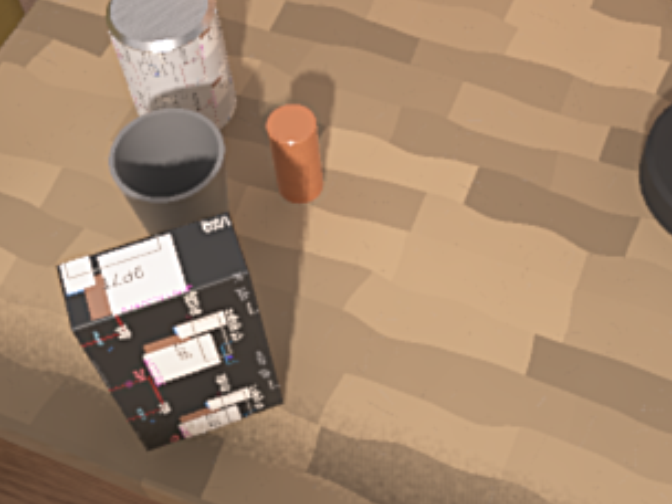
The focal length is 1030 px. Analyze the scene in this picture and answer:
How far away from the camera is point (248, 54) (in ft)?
2.640

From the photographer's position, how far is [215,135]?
634mm

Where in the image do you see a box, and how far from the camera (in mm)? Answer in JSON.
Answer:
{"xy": [173, 330], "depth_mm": 529}

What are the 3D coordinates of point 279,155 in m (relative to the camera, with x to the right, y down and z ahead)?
(-0.038, -0.064, 0.685)

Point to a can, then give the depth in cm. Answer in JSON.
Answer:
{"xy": [171, 45], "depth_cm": 67.1}

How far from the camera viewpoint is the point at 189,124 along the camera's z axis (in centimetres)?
65.1

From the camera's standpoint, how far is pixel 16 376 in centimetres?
67.7

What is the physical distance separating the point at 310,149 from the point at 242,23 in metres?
0.190

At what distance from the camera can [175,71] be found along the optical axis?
690 millimetres

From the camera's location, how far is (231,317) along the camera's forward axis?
538mm

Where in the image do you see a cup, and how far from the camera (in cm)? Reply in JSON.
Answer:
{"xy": [171, 169], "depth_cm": 68.6}

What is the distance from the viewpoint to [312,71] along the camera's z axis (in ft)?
2.599

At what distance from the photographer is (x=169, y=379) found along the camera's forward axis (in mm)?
573

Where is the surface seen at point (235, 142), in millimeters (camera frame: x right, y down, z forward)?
(-75, -82, 762)
